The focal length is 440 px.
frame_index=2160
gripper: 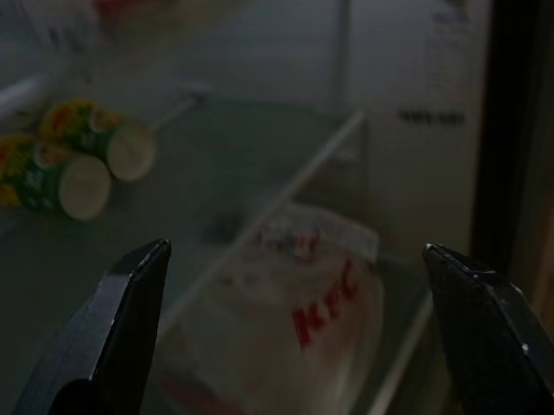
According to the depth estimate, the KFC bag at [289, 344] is 0.412 m from the camera.
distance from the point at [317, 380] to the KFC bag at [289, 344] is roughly 0.043 m
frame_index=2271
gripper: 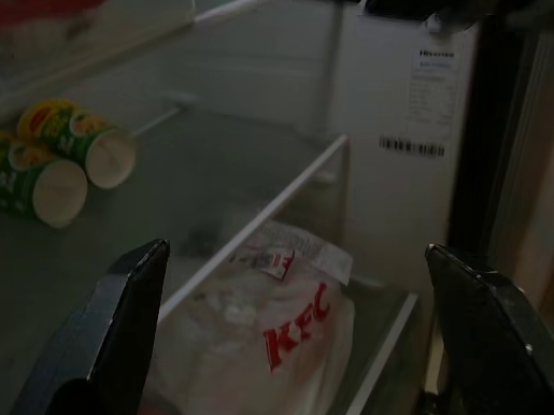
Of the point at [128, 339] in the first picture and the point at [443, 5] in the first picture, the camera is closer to the point at [128, 339] in the first picture.
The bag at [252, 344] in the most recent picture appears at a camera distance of 0.416 m.
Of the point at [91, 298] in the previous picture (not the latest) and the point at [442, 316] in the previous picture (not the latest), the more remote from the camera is the point at [442, 316] in the previous picture (not the latest).
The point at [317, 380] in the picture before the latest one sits 0.415 m from the camera.
